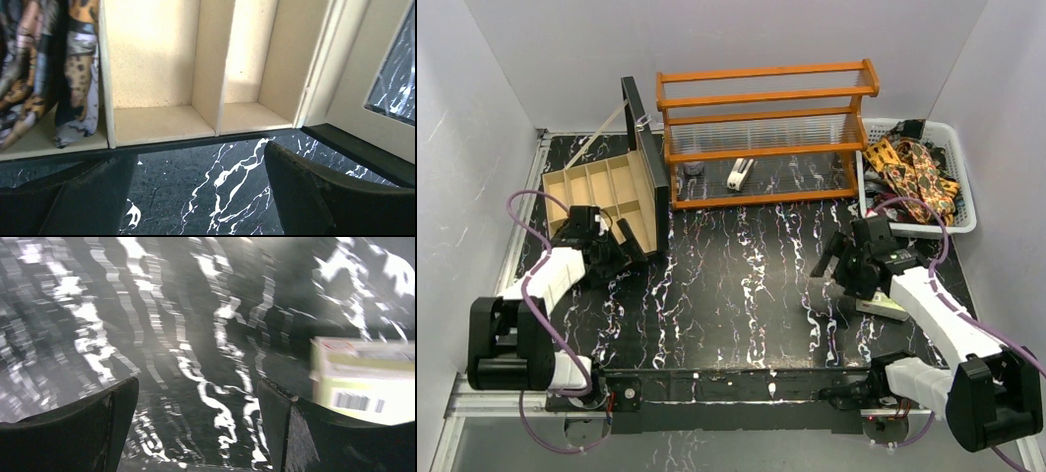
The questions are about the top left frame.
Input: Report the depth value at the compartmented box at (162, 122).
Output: ~12.9 centimeters.
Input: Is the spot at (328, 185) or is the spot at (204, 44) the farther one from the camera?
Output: The spot at (204, 44).
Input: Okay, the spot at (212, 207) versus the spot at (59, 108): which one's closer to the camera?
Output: The spot at (59, 108).
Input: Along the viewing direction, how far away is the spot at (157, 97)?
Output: ~15.1 centimeters.
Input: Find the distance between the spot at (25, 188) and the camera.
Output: ~6.6 centimeters.
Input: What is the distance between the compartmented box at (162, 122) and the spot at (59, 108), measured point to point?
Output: ~5.4 centimeters.
